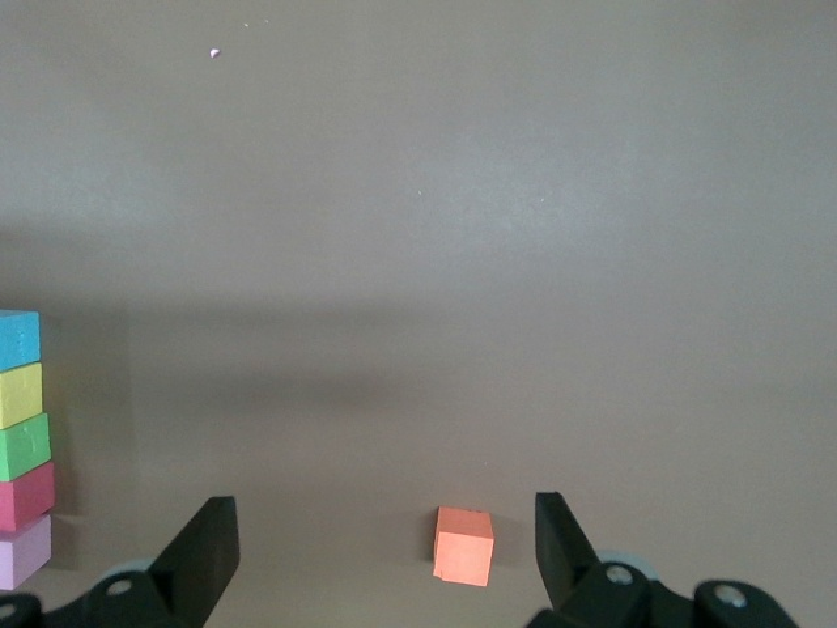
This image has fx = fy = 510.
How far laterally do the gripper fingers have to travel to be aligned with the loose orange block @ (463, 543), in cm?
6.1 cm right
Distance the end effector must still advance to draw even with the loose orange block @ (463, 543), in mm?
375 mm
